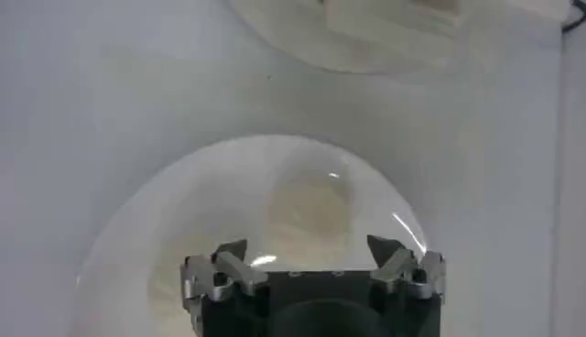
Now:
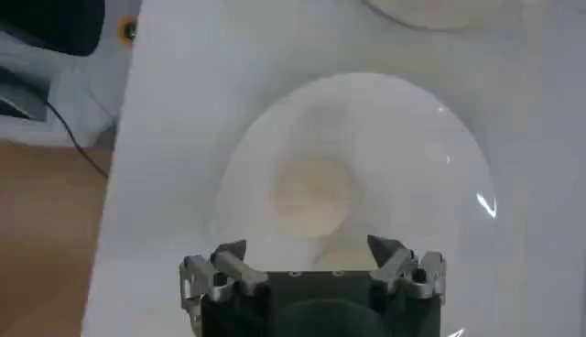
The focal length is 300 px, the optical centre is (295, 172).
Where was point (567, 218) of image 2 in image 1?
[524, 274]
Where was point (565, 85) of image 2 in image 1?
[517, 124]
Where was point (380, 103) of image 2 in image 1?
[288, 165]
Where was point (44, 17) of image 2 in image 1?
out of view
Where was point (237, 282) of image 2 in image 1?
on the gripper
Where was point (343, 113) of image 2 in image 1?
[243, 180]
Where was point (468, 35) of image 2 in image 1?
[403, 73]
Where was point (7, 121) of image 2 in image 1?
out of view
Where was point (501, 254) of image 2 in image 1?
[448, 323]
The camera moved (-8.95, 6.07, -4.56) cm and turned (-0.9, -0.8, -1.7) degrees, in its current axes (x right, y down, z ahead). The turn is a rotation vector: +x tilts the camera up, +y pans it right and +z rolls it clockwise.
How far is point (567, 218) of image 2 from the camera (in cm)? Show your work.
Match in image 1: (524, 274)
Lens distortion: small
Without the rotation = (524, 274) rotated by (0.9, 0.8, 1.7) degrees = (526, 277)
Disparity in y = 277 - 218 = 59 px
Pixels from centre = 277 - 172 = 105 px
Depth = (focal length * move down - pixels from centre * move ahead) / disparity = (300 * 6.07 - 105 * (-4.56)) / 59 = (1821 - (-478.8)) / 59 = 2299.8 / 59 = 39.0 cm
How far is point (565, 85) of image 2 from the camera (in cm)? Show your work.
Match in image 1: (517, 124)
Lens distortion: small
Without the rotation = (517, 124) rotated by (0.9, 0.8, 1.7) degrees = (526, 125)
Disparity in y = 125 - 85 = 40 px
Pixels from centre = 125 - 172 = -47 px
Depth = (focal length * move down - pixels from centre * move ahead) / disparity = (300 * 6.07 - (-47) * (-4.56)) / 40 = (1821 - 214.32) / 40 = 1606.68 / 40 = 40.2 cm
